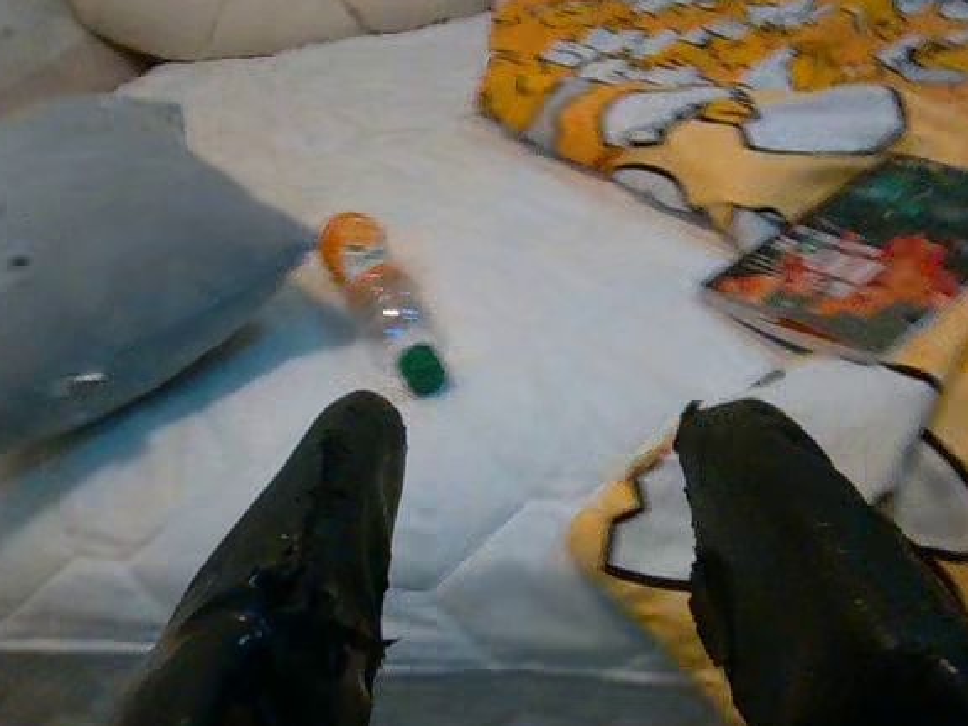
Q: Grasp planning: width of the bottle? [millimeters]
A: 46
Q: What depth does the camera see the book at? [millimeters]
A: 429
